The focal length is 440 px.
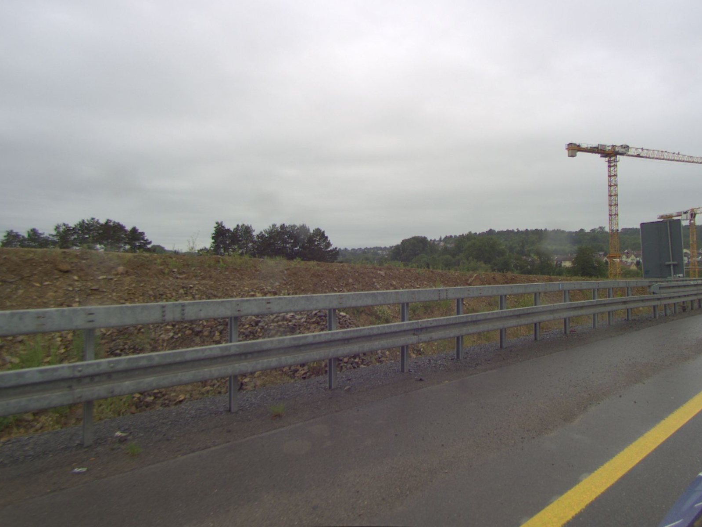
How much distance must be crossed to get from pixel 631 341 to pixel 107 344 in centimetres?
1017

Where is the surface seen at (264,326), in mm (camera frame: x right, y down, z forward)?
(-1754, 1243, 8935)

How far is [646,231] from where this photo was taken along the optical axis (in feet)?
51.3

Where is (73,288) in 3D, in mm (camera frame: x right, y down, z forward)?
(-5941, 508, 9504)

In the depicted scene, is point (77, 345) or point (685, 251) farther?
point (685, 251)

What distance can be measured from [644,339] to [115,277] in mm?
11472

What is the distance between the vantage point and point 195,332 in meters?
8.72

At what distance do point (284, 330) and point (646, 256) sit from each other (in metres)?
14.0

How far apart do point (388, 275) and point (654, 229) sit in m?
9.77

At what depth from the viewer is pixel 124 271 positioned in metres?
10.6

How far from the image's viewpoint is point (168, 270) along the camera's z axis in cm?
1158

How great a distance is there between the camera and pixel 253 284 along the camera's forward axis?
1236cm

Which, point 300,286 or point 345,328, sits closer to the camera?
point 345,328

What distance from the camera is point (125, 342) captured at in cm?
855

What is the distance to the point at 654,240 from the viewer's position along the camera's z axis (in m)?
15.4

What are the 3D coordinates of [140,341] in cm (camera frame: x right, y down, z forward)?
(-407, 144, 855)

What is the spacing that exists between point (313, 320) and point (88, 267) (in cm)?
552

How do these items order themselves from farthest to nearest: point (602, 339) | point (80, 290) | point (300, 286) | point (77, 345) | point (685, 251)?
point (685, 251)
point (300, 286)
point (80, 290)
point (602, 339)
point (77, 345)

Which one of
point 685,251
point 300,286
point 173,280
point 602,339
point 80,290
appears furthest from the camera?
point 685,251

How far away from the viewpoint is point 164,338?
847cm

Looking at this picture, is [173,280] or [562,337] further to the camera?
[173,280]

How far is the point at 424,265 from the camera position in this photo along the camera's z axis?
64.3 feet

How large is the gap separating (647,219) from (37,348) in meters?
18.2
